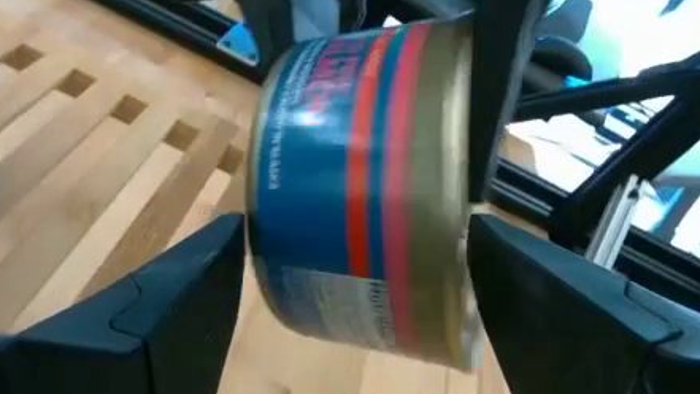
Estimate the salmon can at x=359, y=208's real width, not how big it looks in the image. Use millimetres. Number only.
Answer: 45
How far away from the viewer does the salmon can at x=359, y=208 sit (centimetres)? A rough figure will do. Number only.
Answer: 10
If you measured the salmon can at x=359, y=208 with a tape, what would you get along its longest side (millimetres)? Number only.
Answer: 70
